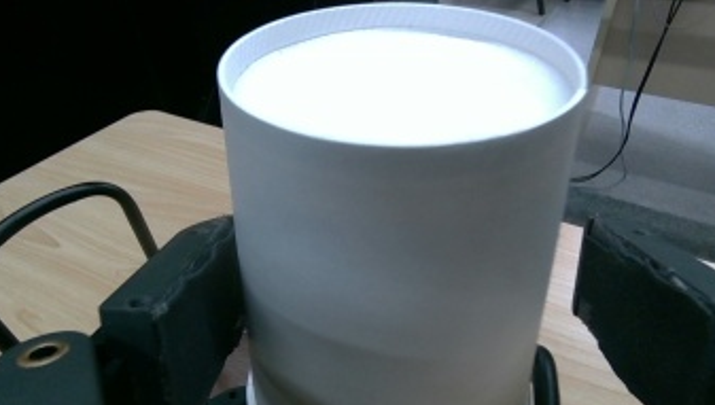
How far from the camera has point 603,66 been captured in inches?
48.66

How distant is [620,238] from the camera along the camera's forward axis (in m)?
0.084

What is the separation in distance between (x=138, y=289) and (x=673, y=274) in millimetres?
82

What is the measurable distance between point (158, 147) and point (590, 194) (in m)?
1.338

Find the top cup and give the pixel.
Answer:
(402,177)

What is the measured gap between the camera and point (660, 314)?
0.072 m

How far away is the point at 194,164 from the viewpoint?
43.9 cm

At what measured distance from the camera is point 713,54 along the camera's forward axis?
1.093 m

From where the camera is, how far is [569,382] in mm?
246

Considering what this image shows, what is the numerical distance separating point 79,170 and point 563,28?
275.3 cm

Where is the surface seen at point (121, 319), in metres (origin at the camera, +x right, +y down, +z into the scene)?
(-0.032, 0.016, 0.063)

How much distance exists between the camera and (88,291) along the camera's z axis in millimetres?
318

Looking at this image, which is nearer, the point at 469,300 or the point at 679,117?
the point at 469,300

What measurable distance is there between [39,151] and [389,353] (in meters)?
1.285

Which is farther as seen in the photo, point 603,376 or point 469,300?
point 603,376

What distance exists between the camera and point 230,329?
8.4 centimetres

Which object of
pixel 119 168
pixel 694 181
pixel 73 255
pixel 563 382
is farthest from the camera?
pixel 694 181

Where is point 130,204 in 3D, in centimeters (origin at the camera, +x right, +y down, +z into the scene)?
(-10.0, 0.1, 20.5)
